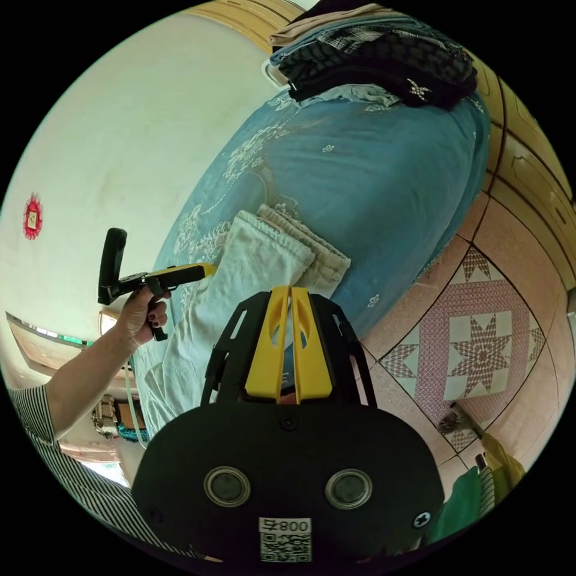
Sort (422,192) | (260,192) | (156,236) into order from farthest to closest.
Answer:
(156,236) > (260,192) > (422,192)

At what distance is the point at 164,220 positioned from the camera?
0.886m

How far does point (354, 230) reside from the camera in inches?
8.85

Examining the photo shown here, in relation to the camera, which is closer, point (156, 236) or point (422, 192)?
point (422, 192)

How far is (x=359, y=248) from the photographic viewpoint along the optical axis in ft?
0.725

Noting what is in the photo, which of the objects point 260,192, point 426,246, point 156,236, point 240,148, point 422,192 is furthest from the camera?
point 156,236

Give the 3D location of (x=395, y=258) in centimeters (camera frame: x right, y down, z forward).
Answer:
(15.9, -5.2, 22.2)

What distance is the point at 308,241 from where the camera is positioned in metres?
0.250

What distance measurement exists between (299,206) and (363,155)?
0.163 metres

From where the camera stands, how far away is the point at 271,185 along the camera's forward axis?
36.5cm

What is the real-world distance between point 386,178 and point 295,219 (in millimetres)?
174

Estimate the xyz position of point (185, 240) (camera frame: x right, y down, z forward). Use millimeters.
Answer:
(-480, -239, 667)

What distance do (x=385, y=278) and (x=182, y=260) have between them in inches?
29.35

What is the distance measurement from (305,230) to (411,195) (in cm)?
18.1

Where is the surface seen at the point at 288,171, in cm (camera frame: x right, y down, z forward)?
(-0.2, -28.9, 33.9)

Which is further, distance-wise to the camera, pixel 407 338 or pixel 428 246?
pixel 407 338

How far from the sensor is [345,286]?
234mm

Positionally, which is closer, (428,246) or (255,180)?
(428,246)

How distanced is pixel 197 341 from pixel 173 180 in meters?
1.019

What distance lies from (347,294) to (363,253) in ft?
0.210

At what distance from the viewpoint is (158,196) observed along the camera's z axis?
76.1 centimetres

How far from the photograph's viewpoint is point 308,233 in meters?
0.259

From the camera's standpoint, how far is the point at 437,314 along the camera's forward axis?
59.5 cm
